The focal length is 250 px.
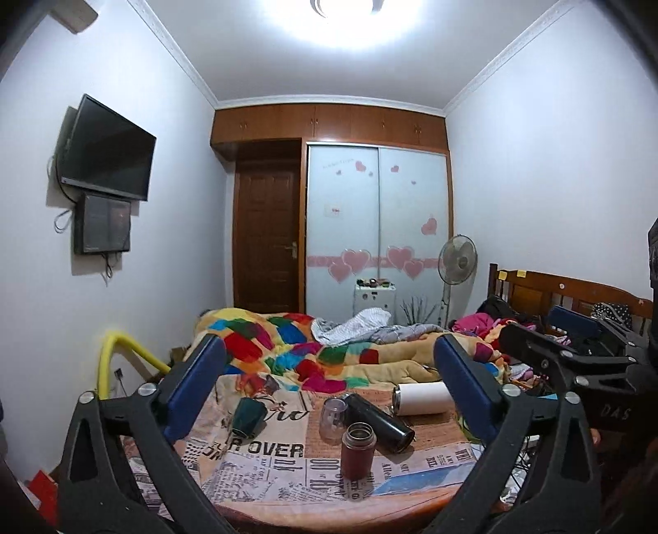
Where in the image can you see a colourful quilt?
(295, 350)

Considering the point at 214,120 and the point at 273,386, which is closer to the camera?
the point at 273,386

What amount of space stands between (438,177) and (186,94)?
8.593 feet

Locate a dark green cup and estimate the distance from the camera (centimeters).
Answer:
(247, 415), 47.8 centimeters

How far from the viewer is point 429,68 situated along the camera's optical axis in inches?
61.57

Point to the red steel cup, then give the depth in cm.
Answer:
(357, 452), 33.7 cm

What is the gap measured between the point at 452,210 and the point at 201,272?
2713 mm

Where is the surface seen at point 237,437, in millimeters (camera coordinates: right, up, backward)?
(-216, -404, -460)

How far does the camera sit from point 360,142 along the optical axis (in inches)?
92.51

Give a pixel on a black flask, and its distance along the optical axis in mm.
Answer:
(380, 424), 458 mm

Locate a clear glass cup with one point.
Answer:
(332, 418)

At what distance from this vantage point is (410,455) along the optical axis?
40.5 cm

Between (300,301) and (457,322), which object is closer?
(457,322)

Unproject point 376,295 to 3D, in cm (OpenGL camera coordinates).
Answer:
(40.4, -26.3, -214.9)

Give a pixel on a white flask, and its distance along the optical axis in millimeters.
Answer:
(422, 397), 520 millimeters

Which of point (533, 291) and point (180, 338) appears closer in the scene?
point (533, 291)

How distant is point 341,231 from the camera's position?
2.46 m

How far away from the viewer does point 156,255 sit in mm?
1526

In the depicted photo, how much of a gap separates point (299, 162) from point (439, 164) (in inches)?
65.93

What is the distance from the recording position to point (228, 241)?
9.909 feet

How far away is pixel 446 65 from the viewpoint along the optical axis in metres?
1.47

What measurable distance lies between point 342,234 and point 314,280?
1.728ft

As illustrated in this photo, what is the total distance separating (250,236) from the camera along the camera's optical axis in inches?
119.43
